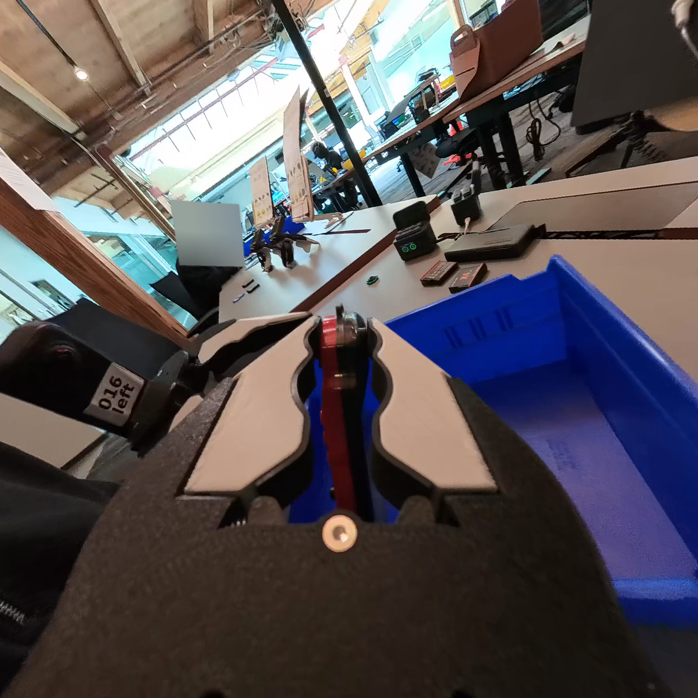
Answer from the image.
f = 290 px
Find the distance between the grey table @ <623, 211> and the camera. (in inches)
15.0 in
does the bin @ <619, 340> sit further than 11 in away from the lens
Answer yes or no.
No
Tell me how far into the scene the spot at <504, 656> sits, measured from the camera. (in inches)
1.6 in
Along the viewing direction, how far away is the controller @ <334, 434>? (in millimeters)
133 mm
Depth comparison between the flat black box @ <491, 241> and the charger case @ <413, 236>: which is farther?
The charger case
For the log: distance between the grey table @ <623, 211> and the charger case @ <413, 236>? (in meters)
0.312 m
